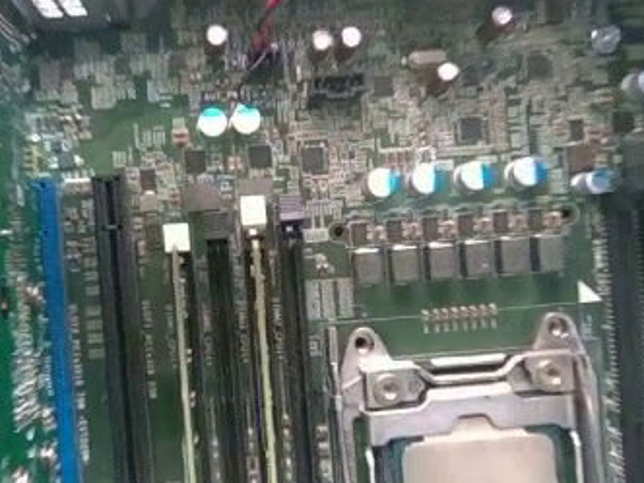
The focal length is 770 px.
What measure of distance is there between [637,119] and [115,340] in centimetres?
16.3

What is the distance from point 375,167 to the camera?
22.3 centimetres

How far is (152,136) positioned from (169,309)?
1.95 inches

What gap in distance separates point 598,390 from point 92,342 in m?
0.15

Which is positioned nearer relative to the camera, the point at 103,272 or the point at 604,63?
the point at 103,272

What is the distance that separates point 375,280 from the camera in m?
0.22

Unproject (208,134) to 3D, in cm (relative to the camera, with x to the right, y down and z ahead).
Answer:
(-3.3, -3.0, 21.8)

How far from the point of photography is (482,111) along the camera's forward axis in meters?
0.23

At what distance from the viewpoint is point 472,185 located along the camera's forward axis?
0.22 meters

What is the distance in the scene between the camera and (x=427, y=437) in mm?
218

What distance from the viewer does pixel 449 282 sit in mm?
225

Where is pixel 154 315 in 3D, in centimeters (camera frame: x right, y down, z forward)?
(-4.8, 2.1, 21.4)

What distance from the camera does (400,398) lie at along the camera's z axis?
21.7 centimetres

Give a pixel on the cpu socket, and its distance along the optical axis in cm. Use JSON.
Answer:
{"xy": [478, 462], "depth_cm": 21.8}

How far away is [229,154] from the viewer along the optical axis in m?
0.22

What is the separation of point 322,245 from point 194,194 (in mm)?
39
